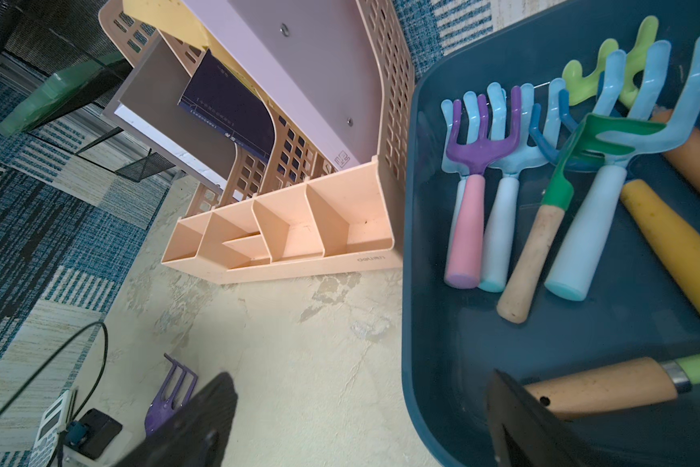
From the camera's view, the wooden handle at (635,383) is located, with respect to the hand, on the right.
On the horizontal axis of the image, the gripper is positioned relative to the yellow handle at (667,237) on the left.
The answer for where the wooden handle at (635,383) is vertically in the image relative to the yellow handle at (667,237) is down.
